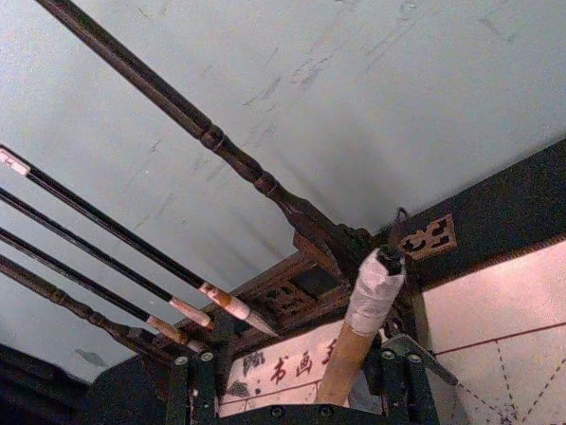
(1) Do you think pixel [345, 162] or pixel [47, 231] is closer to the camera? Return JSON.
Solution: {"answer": "pixel [345, 162]"}
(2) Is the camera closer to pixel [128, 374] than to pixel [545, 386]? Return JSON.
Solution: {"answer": false}
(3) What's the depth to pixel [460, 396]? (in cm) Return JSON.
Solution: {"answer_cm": 22.7}
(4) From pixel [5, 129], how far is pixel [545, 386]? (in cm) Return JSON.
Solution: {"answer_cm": 49.8}
